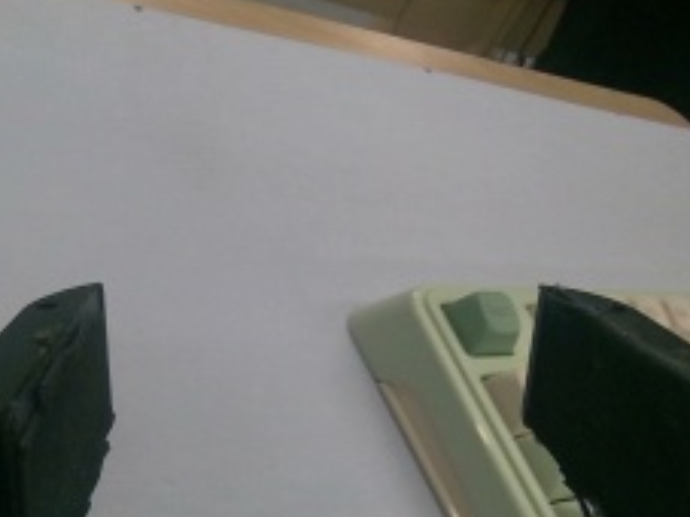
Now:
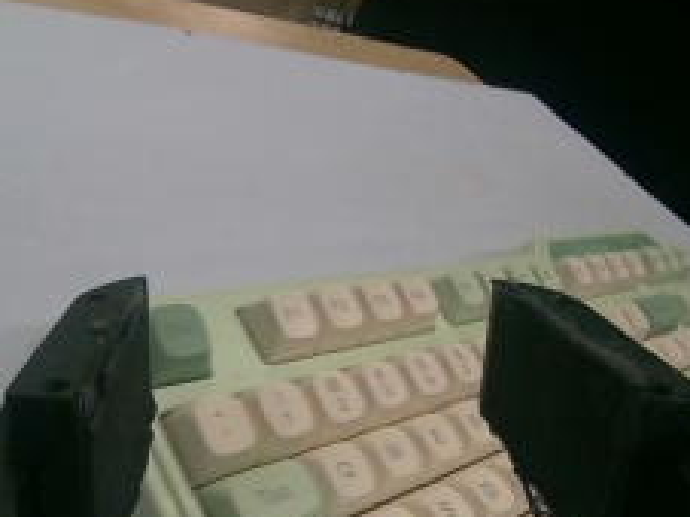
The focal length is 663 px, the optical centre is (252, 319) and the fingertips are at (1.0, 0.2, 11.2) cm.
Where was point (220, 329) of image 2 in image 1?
[523, 316]
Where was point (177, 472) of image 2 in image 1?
[500, 423]
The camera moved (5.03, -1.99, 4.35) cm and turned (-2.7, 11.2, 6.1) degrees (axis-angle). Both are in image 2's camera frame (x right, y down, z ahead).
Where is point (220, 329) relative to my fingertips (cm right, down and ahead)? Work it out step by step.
In image 1: (523, 316)
Lens distortion: small
With the camera's turn undone = (523, 316) rotated by (2.7, -11.2, -6.1) degrees = (379, 265)
Parallax in x = 379 - 220 = 159 px
Pixels from centre = 379 - 252 = 127 px
Depth = (focal length * move right - pixels from centre * move ahead) / parallax = (663 * 5.03 - 127 * 4.35) / 159 = (3334.89 - 552.45) / 159 = 2782.44 / 159 = 17.5 cm
Right of the camera = (x - centre x) * depth / focal length = (220 - 252) * 17.5 / 663 = -0.8 cm
Down from the camera = (y - centre y) * depth / focal length = (329 - 319) * 17.5 / 663 = 0.3 cm
From the fingertips = (right, down, depth) - fingertips = (-0.8, 0.3, 17.5) - (1.0, 0.2, 11.2) = (-1.8, 0.1, 6.3) cm
Between the fingers? no
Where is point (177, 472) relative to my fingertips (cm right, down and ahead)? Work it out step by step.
In image 1: (500, 423)
Lens distortion: small
With the camera's turn undone = (500, 423) rotated by (2.7, -11.2, -6.1) degrees = (367, 368)
Parallax in x = 367 - 177 = 190 px
Pixels from centre = 367 - 252 = 115 px
Depth = (focal length * move right - pixels from centre * move ahead) / parallax = (663 * 5.03 - 115 * 4.35) / 190 = (3334.89 - 500.25) / 190 = 2834.64 / 190 = 14.9 cm
Right of the camera = (x - centre x) * depth / focal length = (177 - 252) * 14.9 / 663 = -1.7 cm
Down from the camera = (y - centre y) * depth / focal length = (472 - 319) * 14.9 / 663 = 3.4 cm
From the fingertips = (right, down, depth) - fingertips = (-1.7, 3.4, 14.9) - (1.0, 0.2, 11.2) = (-2.7, 3.2, 3.7) cm
Between the fingers? no
